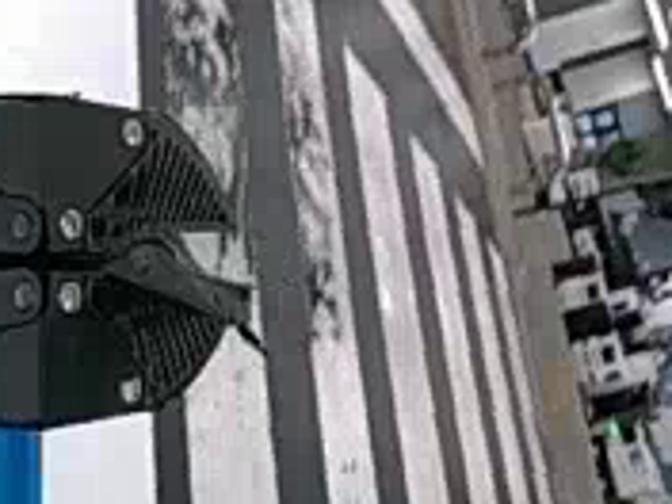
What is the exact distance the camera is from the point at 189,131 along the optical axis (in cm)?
233.8

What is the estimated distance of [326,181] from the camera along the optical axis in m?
3.257

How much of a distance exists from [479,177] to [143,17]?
476.8 cm

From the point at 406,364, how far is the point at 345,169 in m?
0.874

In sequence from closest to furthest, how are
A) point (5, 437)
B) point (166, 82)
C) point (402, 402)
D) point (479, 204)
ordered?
point (5, 437) → point (166, 82) → point (402, 402) → point (479, 204)

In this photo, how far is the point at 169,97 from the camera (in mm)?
2283

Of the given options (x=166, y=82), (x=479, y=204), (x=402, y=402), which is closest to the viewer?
(x=166, y=82)

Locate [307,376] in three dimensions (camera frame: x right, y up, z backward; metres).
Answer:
(-0.076, -0.383, -2.619)

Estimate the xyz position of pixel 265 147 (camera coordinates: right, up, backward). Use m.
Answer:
(-0.214, 0.342, -2.795)

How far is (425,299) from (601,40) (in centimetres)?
608.3

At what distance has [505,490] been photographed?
4696 mm

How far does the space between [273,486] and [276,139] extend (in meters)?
1.206

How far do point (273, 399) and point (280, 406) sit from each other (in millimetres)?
49

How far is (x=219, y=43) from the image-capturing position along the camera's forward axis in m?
2.677

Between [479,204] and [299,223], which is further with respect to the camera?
[479,204]

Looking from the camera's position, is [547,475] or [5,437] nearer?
[5,437]

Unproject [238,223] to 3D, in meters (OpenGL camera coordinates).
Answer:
(-0.264, 0.082, -2.471)

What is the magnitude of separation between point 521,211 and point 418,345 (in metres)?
3.635

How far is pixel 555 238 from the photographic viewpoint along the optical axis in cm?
727.1

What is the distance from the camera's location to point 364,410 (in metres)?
2.999

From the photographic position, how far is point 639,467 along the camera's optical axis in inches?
345.80

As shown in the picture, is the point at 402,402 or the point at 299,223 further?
the point at 402,402

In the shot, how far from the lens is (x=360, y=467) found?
2.807 m
